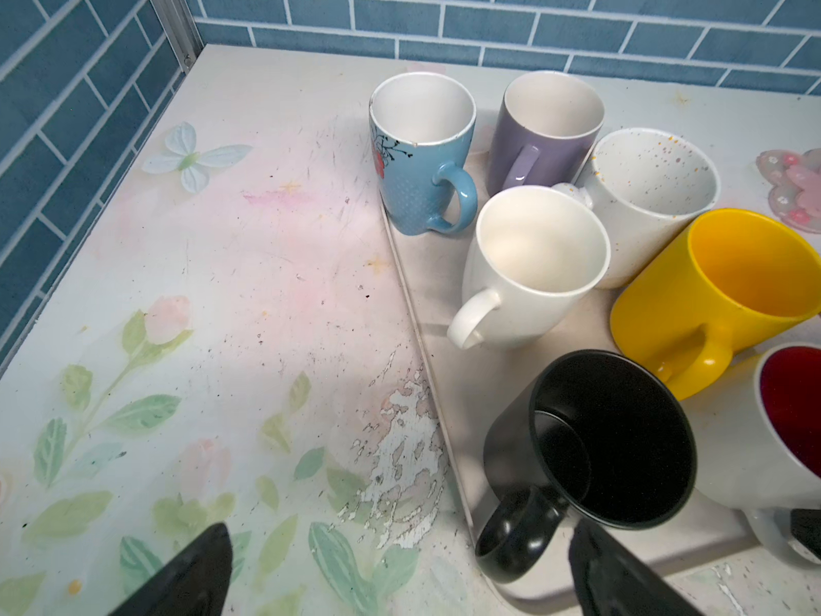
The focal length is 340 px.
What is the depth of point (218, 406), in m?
0.273
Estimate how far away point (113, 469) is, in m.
0.253
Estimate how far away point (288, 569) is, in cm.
22.7
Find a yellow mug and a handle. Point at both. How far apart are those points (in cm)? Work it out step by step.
Yellow mug: pixel (735, 283), depth ≈ 25.7 cm
Handle: pixel (485, 302), depth ≈ 21.0 cm
Offset in the image plane ≈ 19.9 cm
Depth offset = 25.7 - 21.0 = 4.7 cm
Distance = √(offset in the image plane² + depth offset²) = √(19.9² + 4.7²) = 20.4 cm
